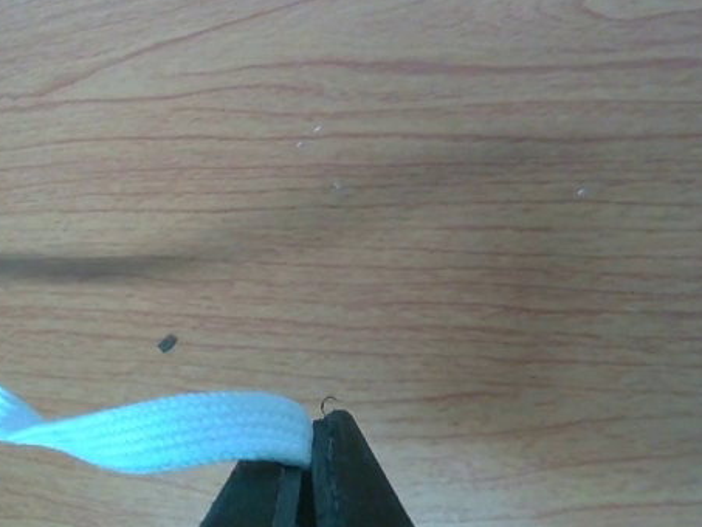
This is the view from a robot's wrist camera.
the spot at (315, 196) distance from lens - 16.1 cm.
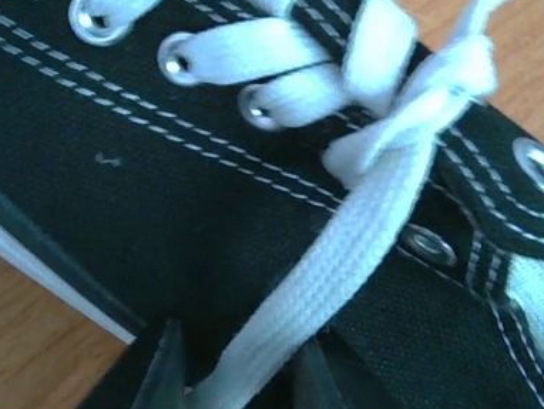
the spot at (409, 185) distance from lens - 7.7 cm.
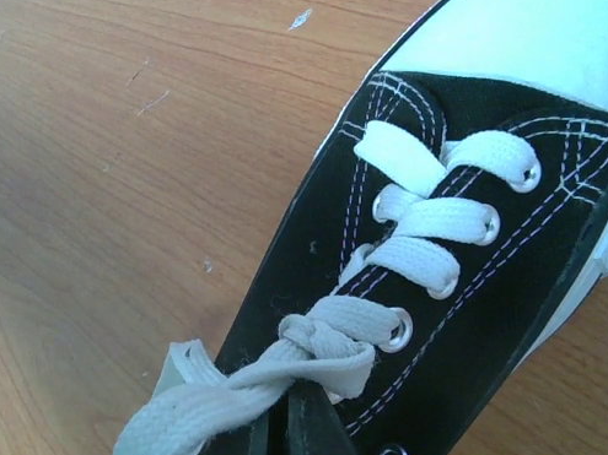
the spot at (397, 271) distance from lens - 10.3 cm.
